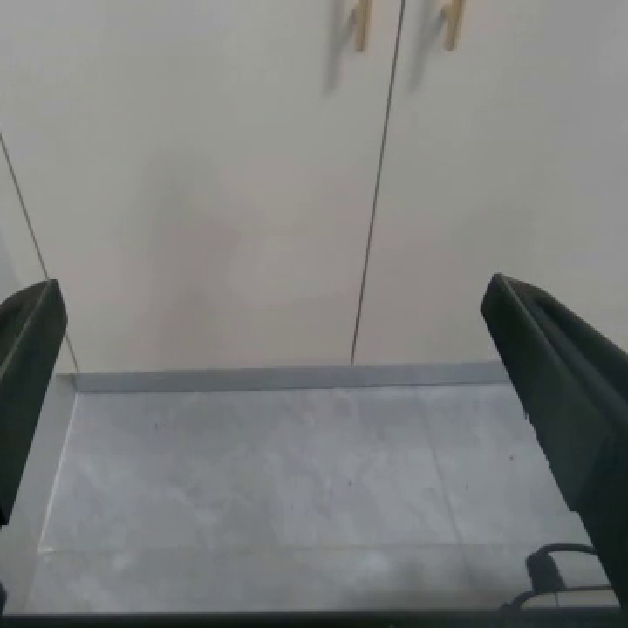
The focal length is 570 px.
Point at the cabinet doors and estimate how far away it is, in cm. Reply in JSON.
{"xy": [201, 175], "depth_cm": 60.6}
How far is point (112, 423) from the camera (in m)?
0.882
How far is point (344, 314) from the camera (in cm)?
74.8
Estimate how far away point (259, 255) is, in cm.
67.8
